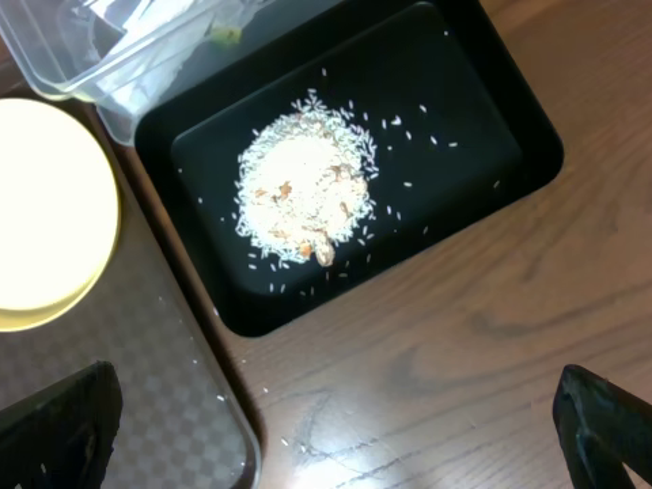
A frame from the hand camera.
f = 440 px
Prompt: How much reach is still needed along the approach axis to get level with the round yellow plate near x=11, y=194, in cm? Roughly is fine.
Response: Looks like 28 cm.

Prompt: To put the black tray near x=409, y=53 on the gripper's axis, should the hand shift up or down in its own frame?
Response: Move up.

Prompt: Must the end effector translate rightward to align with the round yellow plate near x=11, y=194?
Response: No.

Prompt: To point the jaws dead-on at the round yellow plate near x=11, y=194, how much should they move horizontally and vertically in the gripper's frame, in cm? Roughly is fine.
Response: Move 27 cm left and 5 cm down.

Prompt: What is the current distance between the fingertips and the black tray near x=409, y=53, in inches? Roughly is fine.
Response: 13 in in a straight line.

